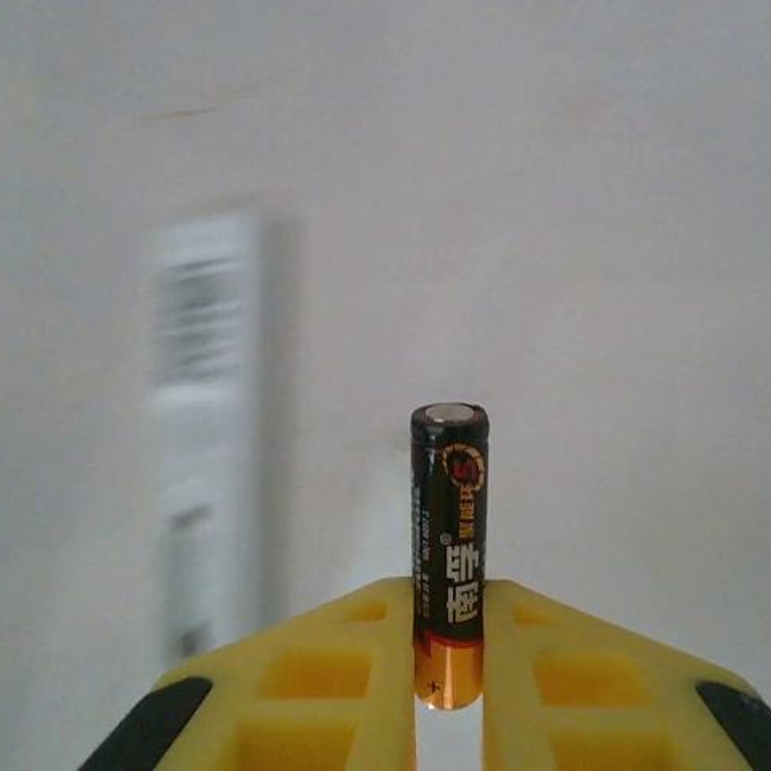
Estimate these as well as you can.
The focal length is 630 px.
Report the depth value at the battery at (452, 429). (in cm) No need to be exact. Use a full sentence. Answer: The camera sees the battery at (452, 429) at a depth of 8 cm.
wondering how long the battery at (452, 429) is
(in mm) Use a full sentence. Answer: The object referred to as the battery at (452, 429) is roughly 42 mm long.
